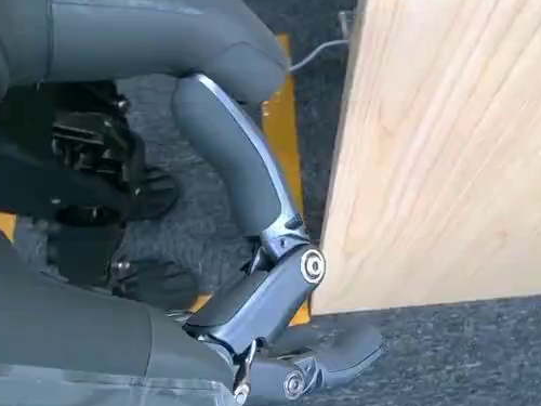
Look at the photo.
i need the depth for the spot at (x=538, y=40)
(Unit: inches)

Close to 9.1 inches.

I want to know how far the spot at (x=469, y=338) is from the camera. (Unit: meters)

Roughly 0.708 meters.

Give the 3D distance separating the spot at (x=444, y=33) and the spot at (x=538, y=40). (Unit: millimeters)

Estimated: 53 millimeters.

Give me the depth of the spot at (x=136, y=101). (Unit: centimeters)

Roughly 93.4 centimeters from the viewpoint.

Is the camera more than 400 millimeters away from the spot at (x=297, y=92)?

Yep.

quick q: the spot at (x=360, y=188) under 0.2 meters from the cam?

Nope.

